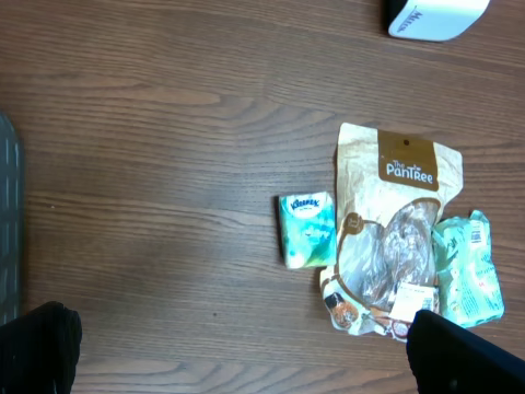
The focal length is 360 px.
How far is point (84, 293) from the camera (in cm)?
35.6
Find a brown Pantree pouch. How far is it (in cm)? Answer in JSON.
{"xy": [399, 171], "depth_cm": 38.2}
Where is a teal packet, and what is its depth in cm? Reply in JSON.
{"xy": [468, 279], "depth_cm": 39.2}
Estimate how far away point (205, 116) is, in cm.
37.9
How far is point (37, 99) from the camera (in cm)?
35.5
